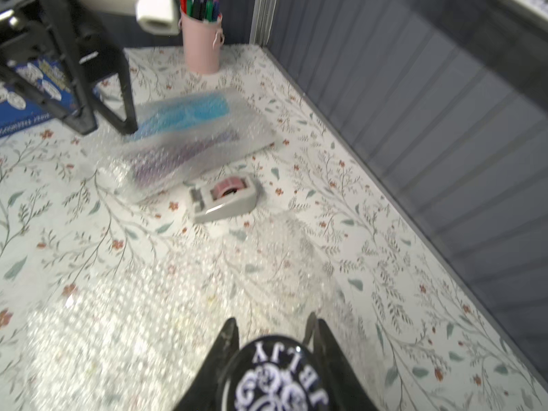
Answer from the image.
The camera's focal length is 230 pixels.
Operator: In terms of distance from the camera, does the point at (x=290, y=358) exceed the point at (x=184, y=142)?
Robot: No
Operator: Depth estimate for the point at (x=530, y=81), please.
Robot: Approx. 315 mm
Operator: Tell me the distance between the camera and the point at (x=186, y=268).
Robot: Approx. 363 mm
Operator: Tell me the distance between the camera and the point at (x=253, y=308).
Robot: Approx. 358 mm
